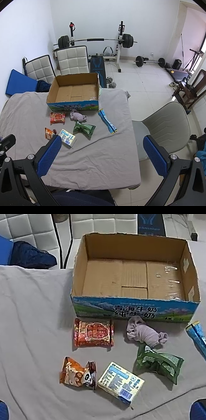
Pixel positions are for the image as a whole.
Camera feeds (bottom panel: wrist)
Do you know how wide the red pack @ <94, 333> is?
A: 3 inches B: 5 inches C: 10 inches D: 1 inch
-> A: 3 inches
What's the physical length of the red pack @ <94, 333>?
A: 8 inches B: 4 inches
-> B: 4 inches
